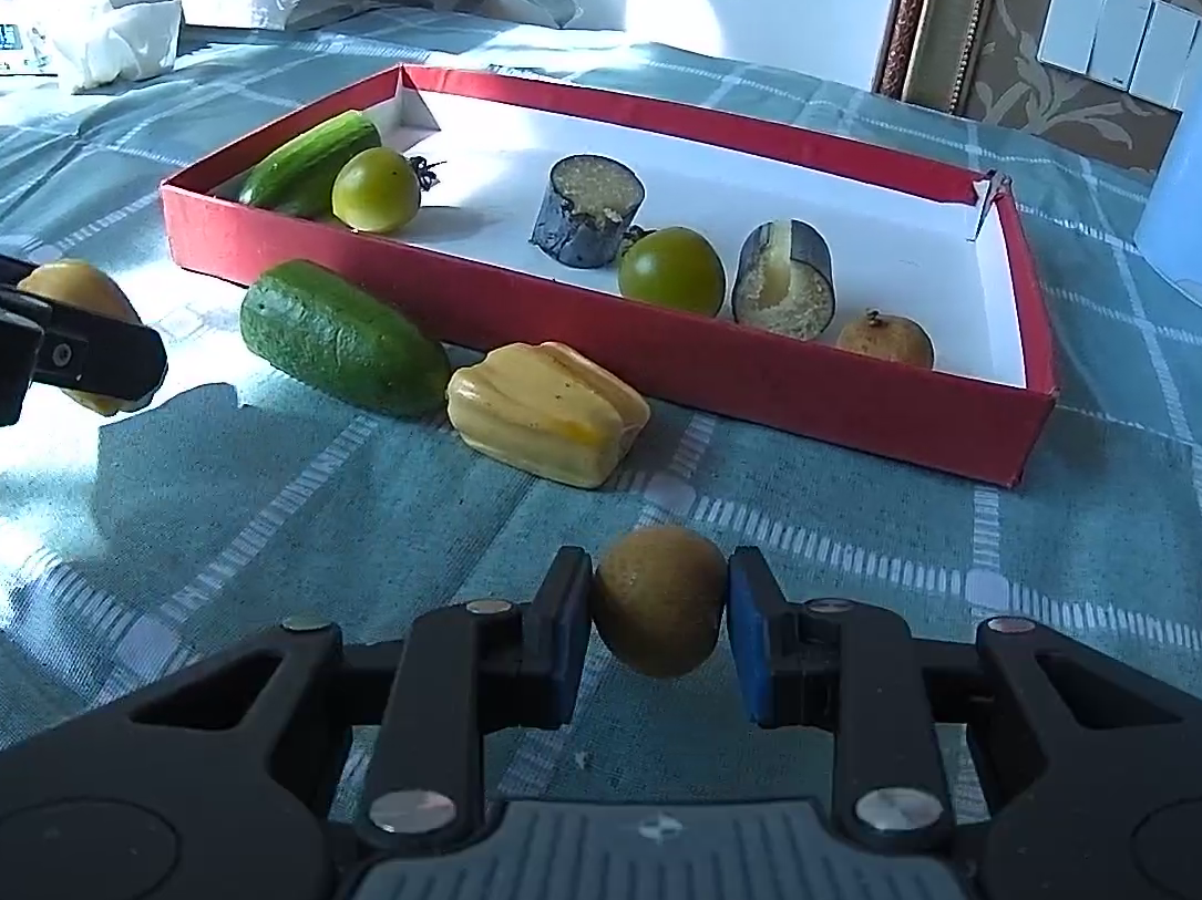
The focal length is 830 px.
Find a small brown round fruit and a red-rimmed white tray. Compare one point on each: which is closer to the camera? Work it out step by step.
Small brown round fruit: at (661, 579), depth ≈ 13.1 cm
Red-rimmed white tray: at (895, 219), depth ≈ 38.1 cm
Comparison: 13.1 < 38.1
Closer: small brown round fruit
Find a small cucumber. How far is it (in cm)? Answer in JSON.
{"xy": [298, 174], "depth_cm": 29.9}
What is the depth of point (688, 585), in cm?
13.1
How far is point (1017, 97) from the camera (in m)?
0.640
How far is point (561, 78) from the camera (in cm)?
52.3
